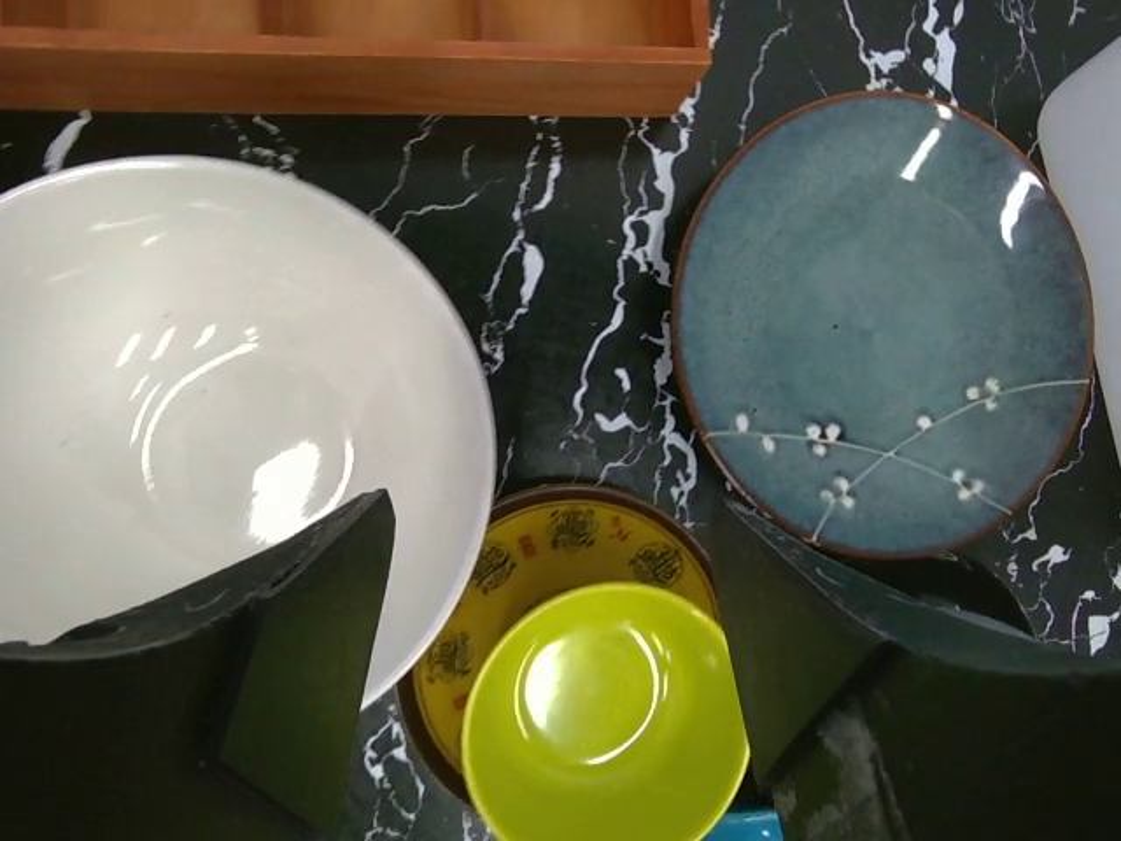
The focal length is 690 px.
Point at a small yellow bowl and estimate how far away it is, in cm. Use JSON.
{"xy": [563, 538], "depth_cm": 30.4}
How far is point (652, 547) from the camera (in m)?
0.307
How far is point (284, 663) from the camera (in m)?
0.089
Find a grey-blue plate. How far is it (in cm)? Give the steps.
Pixel: (885, 323)
Edge pixels: (882, 95), (882, 556)
Span in pixels = 556 − 95 = 461 px
True span ≈ 20.8 cm
Distance = focal length × true span ÷ span in pixels = 690 × 20.8 ÷ 461 = 31.1 cm
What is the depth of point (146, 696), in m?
0.059
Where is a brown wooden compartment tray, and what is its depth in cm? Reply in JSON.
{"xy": [242, 56], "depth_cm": 24.3}
